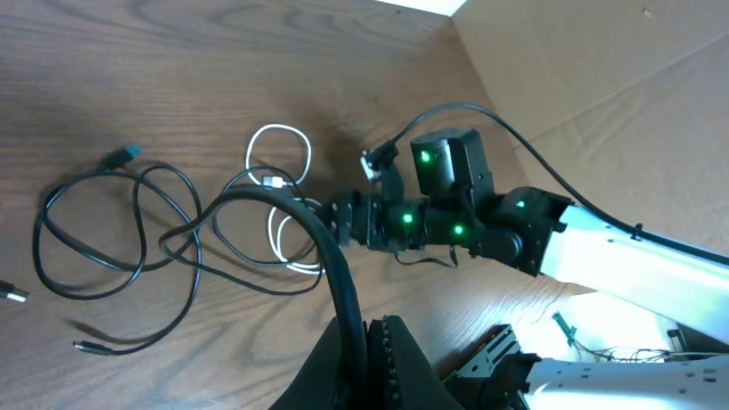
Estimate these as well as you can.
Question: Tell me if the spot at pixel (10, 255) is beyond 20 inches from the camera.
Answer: No

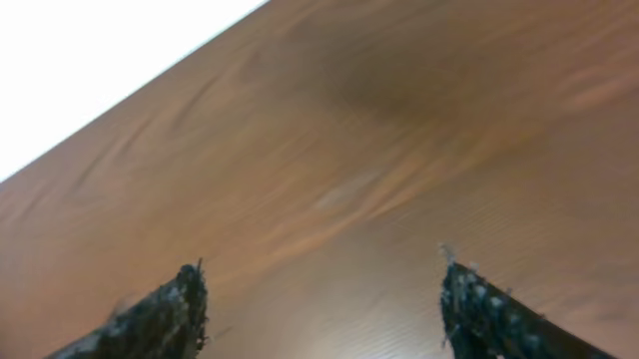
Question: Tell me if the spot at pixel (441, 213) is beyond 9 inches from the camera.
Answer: Yes

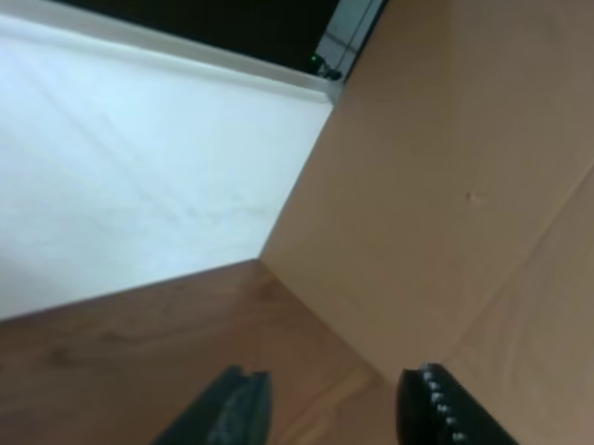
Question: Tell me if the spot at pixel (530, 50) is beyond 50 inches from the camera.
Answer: No

